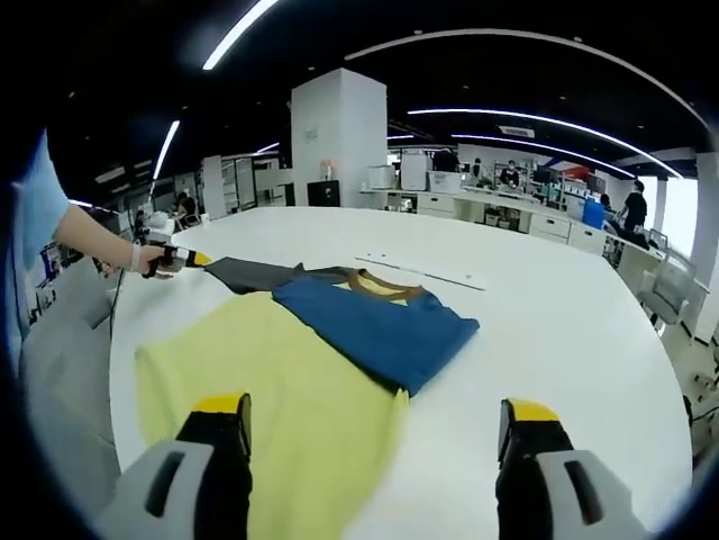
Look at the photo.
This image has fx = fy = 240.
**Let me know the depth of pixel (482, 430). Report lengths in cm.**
Around 16.4cm.

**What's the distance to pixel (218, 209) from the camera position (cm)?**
Around 480.5cm.

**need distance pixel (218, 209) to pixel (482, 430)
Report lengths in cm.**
Around 645.8cm.

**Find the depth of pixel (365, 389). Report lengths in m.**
Around 0.213m.

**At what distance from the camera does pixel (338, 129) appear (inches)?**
Around 92.9in.

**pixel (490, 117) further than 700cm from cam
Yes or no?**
No.

